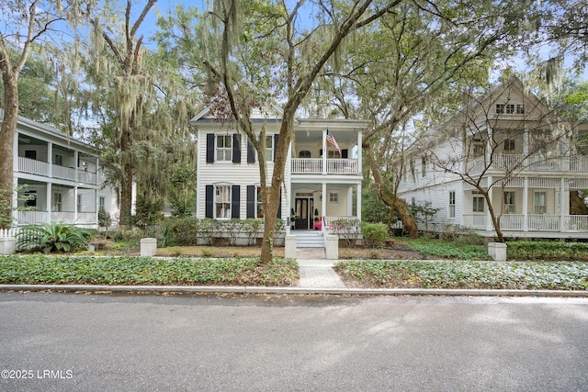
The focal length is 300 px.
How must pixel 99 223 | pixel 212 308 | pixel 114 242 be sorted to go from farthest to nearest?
pixel 99 223 → pixel 114 242 → pixel 212 308

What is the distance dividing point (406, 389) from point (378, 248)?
1076cm

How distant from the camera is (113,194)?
2570 centimetres

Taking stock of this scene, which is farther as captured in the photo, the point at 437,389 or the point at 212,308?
the point at 212,308

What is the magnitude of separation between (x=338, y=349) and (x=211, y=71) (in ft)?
22.0

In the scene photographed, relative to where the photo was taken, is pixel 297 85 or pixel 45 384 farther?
pixel 297 85

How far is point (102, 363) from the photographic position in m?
3.27

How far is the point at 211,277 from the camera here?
22.6 ft

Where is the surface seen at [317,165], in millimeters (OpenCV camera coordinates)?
(1206, -1560, 15258)

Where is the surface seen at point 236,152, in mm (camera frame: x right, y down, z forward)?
(-2891, -2174, 14930)

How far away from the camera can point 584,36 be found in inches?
397

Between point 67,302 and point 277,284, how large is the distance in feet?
13.4

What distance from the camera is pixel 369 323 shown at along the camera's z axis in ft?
15.3

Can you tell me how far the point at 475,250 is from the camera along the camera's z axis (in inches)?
480

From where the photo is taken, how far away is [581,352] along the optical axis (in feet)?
12.0

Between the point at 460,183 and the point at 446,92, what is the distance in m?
5.98

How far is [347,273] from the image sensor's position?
7703mm

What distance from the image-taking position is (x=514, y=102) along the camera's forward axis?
1559 cm

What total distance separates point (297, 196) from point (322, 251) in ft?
18.9

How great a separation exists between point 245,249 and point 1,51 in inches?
473

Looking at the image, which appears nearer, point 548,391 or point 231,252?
point 548,391

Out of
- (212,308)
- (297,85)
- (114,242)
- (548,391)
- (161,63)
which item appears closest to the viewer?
(548,391)

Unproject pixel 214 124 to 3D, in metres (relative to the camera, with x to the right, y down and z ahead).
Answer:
(-3.94, -3.55, 14.70)
